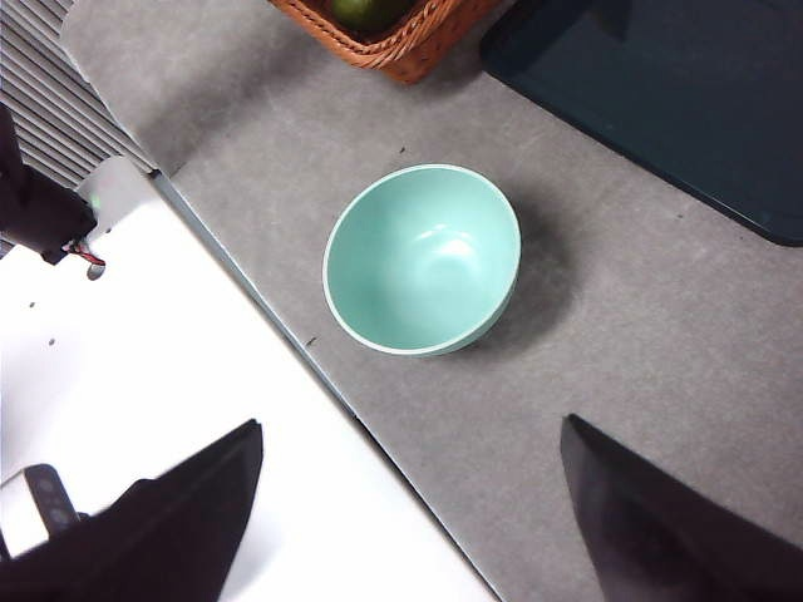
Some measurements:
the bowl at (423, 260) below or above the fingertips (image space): Above.
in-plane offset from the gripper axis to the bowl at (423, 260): 0.8 centimetres right and 4.1 centimetres down.
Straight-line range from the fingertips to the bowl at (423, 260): 26.2 centimetres.
